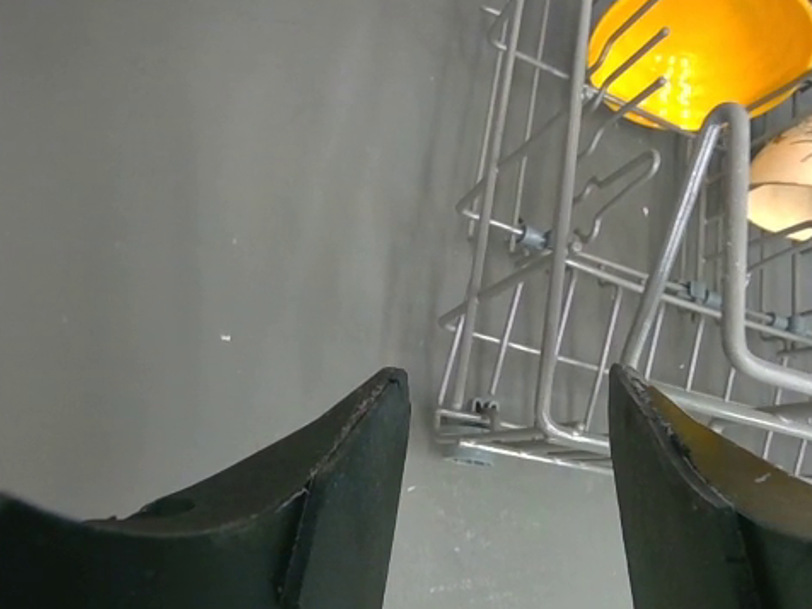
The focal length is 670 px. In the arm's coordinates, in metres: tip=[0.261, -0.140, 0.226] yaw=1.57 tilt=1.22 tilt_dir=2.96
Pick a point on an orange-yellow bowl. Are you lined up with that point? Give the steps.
Orange-yellow bowl: at (741, 40)
Going straight down, the gripper lands at: (327, 448)
Gap right in the image ≈ 0.193 m
Gap up in the image ≈ 0.227 m
Image right, in the arm's axes = (cos(yaw), sin(yaw)) = (cos(1.57), sin(1.57)) = (0.001, 1.000)
Image up, in the arm's axes = (-sin(yaw), cos(yaw)) = (-1.000, 0.001)
Move = gap right × image right + gap up × image up = 0.193 × (0.001, 1.000) + 0.227 × (-1.000, 0.001) = (-0.227, 0.193) m
Goal = tip + move = (0.261, -0.140) + (-0.227, 0.193) = (0.034, 0.053) m
Distance to move = √((-0.227)² + 0.193²) = 0.298 m
Lined up (within 0.02 m)? 0.298 ≥ 0.02, so no
